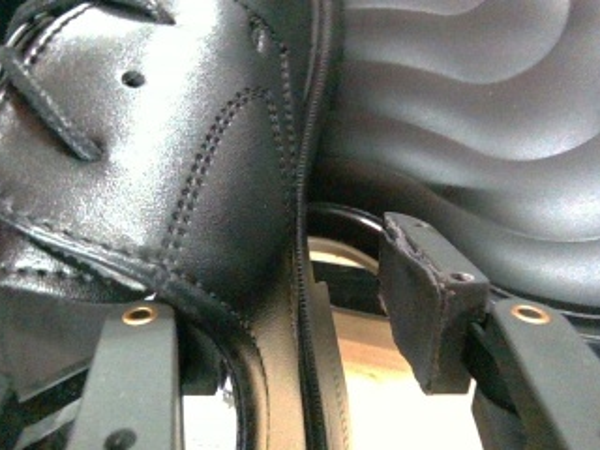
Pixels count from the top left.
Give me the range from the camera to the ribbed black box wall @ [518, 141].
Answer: 5.5 inches
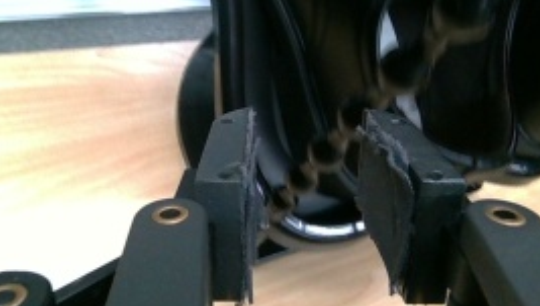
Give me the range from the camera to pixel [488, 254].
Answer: 2.6 inches
